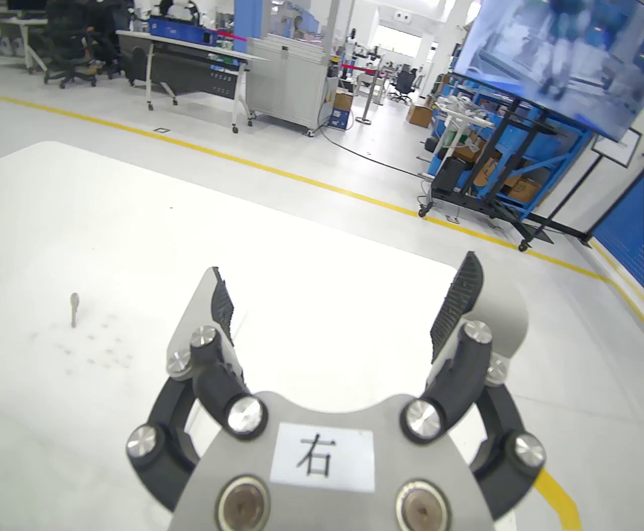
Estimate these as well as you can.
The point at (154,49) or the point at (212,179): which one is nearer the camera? The point at (212,179)
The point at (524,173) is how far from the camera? 2.26 meters
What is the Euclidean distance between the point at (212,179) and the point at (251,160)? 0.52 meters
